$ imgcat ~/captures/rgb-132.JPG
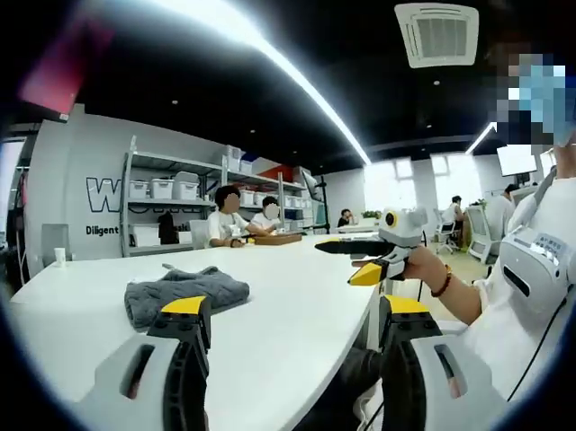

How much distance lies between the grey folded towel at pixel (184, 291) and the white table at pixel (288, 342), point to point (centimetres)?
19.7
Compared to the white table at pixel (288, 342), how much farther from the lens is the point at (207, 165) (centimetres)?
232.1
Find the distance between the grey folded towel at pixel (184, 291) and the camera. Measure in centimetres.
27.9
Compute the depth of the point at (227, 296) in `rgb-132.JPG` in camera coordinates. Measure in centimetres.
32.6
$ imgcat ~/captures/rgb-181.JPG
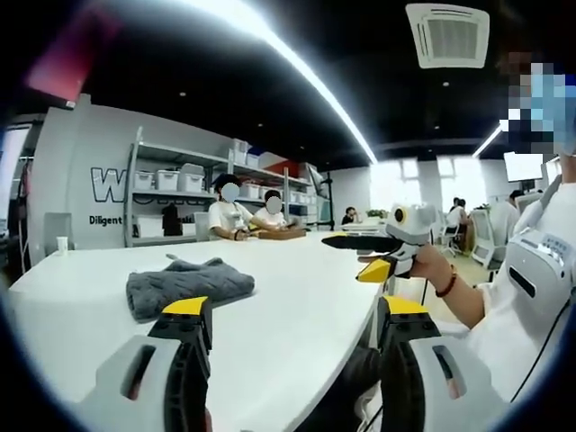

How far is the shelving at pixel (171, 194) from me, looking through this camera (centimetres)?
197.3
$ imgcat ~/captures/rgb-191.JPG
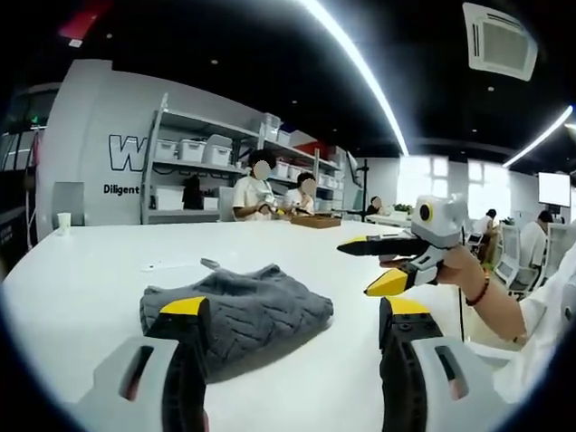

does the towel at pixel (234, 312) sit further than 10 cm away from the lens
yes
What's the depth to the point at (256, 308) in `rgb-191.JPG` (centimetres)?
20.5
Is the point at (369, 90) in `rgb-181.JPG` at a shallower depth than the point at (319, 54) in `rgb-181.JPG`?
no
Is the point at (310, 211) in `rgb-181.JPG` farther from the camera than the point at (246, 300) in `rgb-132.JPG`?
yes
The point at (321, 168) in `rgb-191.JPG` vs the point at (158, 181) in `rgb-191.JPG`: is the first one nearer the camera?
no
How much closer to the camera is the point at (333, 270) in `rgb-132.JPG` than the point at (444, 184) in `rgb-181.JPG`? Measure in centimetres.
375.7
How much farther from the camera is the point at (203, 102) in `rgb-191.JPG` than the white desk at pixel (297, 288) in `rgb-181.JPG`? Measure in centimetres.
202.6
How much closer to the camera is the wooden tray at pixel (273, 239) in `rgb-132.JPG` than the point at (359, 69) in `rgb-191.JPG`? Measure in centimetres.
23.9
